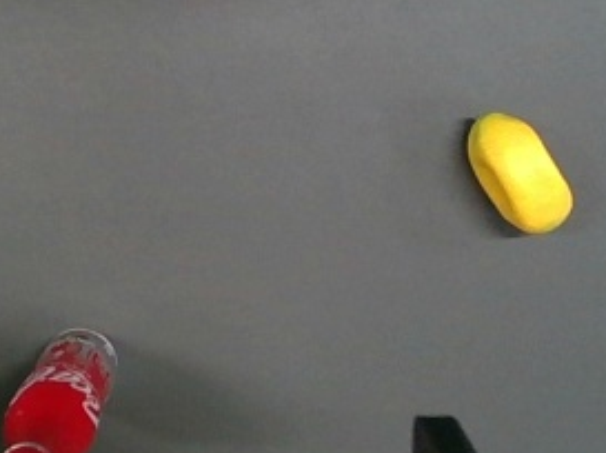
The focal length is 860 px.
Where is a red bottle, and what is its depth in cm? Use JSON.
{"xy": [54, 411], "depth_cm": 47.6}
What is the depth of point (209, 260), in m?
0.603
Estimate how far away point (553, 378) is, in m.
0.608
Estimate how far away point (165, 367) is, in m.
0.608
